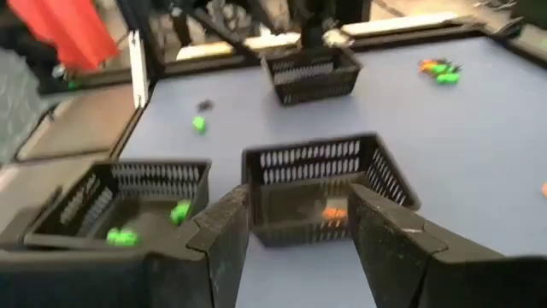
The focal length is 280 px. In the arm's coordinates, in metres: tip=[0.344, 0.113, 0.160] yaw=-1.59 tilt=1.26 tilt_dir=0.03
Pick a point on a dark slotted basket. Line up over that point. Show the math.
Dark slotted basket: pixel (299, 174)
Spot straight below the gripper: below the image
Offset right in the image: about 0.000 m
Offset up in the image: about 0.173 m
Image right, in the arm's axes = (cos(yaw), sin(yaw)) = (cos(-1.59), sin(-1.59)) = (-0.019, -1.000)
Image up, in the arm's axes = (-sin(yaw), cos(yaw)) = (1.000, -0.019)
Move = offset right * image right + offset up * image up = 0.000 * (-0.019, -1.000) + 0.173 * (1.000, -0.019) = (0.173, -0.003) m
Goal = tip + move = (0.344, 0.113) + (0.173, -0.003) = (0.517, 0.110) m
Length of the move = sqrt(0.173^2 + (-0.003)^2) = 0.173 m
Lined up before the move (within 0.02 m)? 0.173 >= 0.02, so no
